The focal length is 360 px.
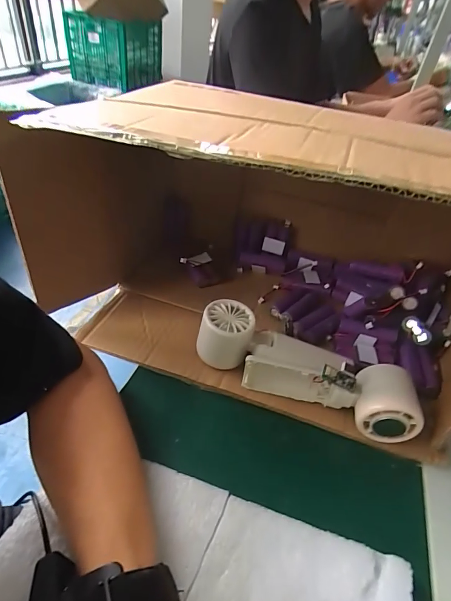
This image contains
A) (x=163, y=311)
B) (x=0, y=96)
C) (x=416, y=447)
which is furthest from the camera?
(x=0, y=96)

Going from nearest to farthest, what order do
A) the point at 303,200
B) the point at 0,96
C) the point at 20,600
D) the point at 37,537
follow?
the point at 20,600, the point at 37,537, the point at 303,200, the point at 0,96

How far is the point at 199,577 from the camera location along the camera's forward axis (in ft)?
0.76

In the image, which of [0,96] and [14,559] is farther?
[0,96]

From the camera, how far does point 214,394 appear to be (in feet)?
1.20

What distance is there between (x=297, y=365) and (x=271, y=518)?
13.8 centimetres

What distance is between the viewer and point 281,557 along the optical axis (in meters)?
0.25

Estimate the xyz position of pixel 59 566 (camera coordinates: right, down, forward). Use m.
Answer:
(-0.102, 0.164, 0.207)

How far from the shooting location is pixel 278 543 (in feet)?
0.83

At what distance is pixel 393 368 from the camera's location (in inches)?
13.34

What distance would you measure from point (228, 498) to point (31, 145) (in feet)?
1.07

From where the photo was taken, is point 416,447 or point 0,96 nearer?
point 416,447

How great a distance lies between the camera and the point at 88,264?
43.2cm

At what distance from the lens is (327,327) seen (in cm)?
44.4

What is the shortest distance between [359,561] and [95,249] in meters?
0.39

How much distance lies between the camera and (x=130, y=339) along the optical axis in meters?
0.41

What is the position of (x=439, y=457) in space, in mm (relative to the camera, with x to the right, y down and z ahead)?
(200, 148, 326)

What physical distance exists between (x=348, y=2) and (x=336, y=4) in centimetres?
5.6

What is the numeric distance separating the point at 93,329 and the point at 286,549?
0.29m

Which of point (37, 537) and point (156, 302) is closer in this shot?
point (37, 537)

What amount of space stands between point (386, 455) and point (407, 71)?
183.2 centimetres

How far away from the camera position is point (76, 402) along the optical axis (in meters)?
0.26

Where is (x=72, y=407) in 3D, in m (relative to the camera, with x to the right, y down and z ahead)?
(-0.113, 0.079, 0.258)
